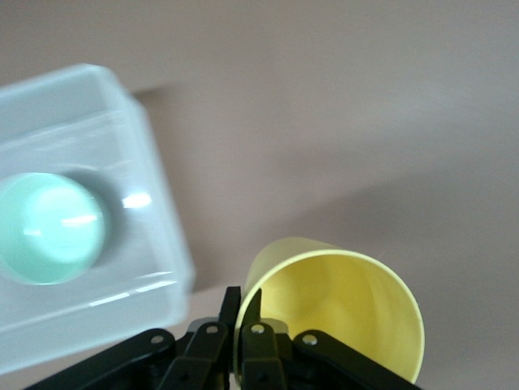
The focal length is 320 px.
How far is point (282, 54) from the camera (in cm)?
36.2
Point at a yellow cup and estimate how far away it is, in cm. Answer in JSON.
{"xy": [319, 286], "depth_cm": 21.4}
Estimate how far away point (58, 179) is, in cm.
36.6
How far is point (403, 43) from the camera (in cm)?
36.5
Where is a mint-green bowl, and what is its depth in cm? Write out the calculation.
Pixel: (53, 221)
Endpoints: (53, 174), (53, 283)
Size in pixels = 283 - 174 = 109 px
Actual size ≈ 12.4 cm
Distance from the camera = focal length * actual size / size in pixels = 320 * 12.4 / 109 = 36.4 cm
